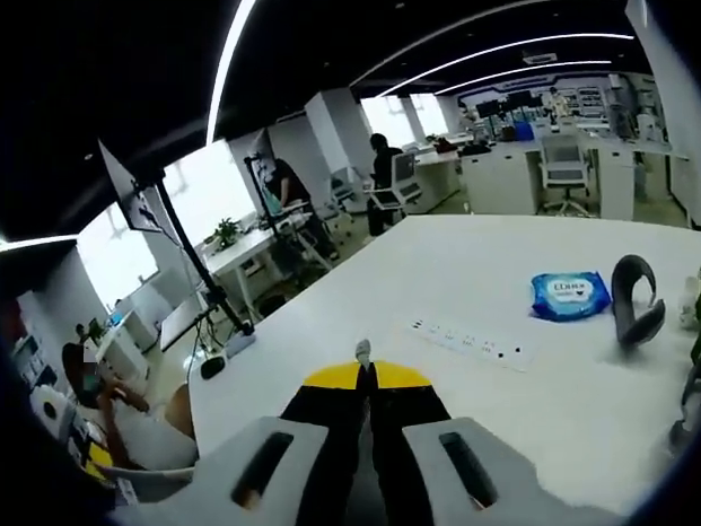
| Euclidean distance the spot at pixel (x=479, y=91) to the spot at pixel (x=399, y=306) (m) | 7.1 |
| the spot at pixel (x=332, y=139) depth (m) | 4.1 |
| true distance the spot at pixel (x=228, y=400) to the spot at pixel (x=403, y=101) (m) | 6.9 |
